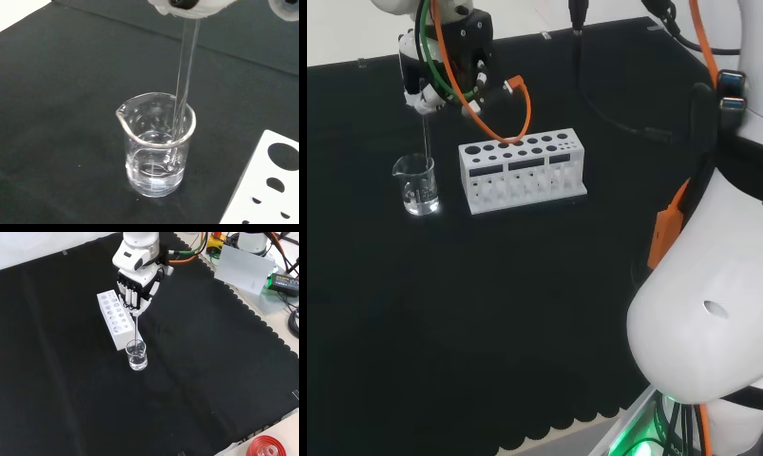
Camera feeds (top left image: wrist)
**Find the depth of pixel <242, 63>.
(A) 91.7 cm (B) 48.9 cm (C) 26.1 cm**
B

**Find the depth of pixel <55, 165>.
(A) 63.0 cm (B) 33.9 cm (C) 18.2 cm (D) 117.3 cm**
B

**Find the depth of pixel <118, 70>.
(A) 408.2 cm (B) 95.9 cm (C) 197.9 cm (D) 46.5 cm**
D

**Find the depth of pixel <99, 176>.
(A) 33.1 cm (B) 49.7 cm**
A

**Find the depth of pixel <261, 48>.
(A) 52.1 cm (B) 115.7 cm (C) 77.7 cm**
A

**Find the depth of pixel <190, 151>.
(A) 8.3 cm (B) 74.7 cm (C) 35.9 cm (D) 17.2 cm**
C

